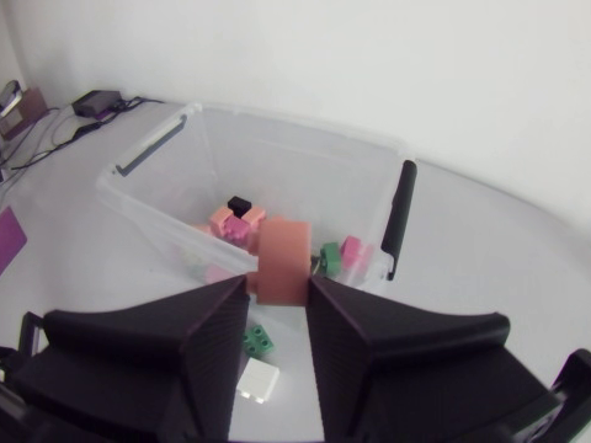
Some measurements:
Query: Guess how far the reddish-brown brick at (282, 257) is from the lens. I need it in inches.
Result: 4.0 in
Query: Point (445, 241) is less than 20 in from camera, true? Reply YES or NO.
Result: YES
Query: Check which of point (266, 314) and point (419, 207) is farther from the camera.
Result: point (419, 207)
